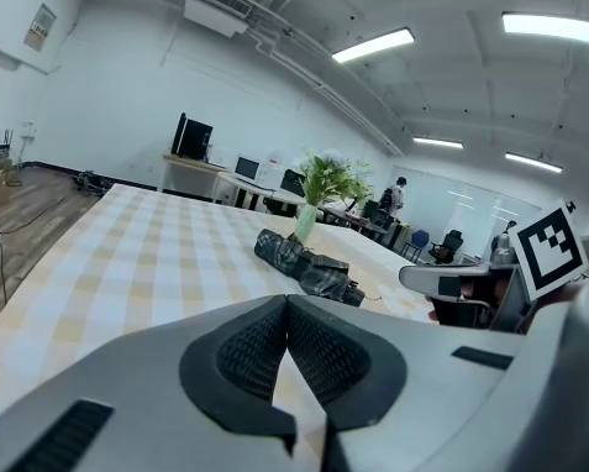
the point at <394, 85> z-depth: 302.2 cm
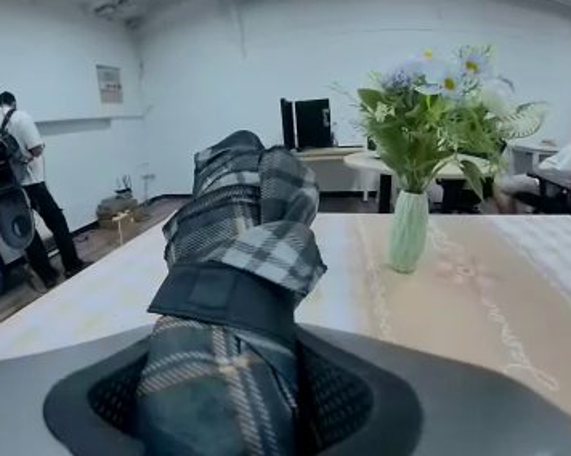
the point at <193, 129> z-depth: 357.3 cm
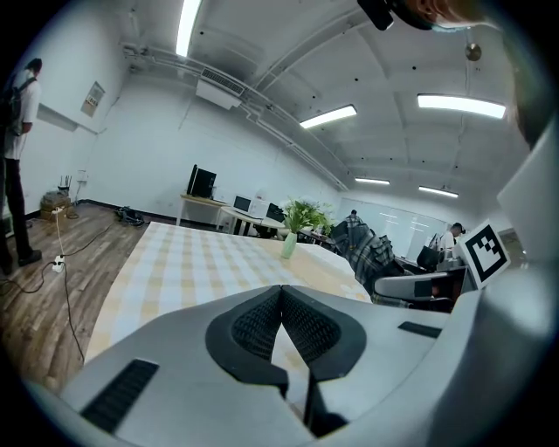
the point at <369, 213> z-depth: 469.8 cm
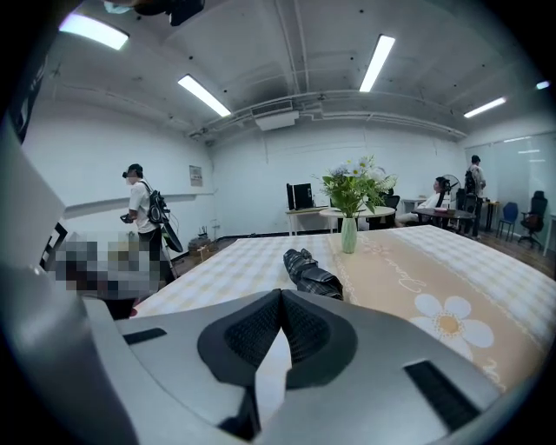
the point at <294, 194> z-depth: 273.7 cm
